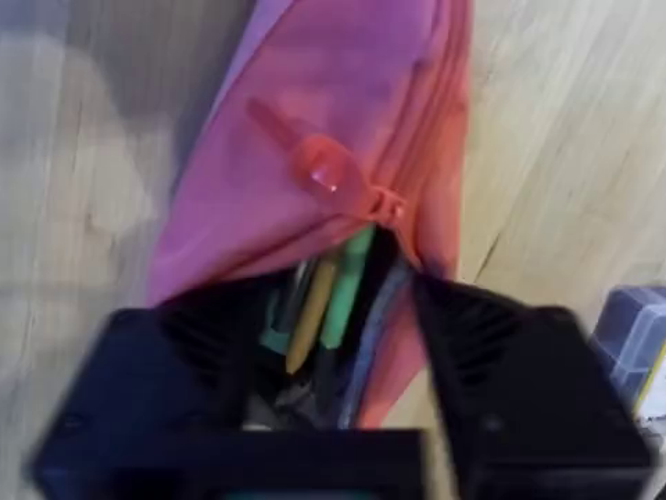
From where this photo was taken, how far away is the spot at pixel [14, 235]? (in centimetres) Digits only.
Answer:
22.2
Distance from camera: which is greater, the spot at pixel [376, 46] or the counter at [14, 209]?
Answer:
counter at [14, 209]
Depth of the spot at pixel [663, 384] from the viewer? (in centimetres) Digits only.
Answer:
34.1
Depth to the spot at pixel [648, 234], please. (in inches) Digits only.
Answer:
12.8
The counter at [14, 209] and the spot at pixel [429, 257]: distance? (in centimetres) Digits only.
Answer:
17.4
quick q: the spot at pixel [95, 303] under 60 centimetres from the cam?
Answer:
yes
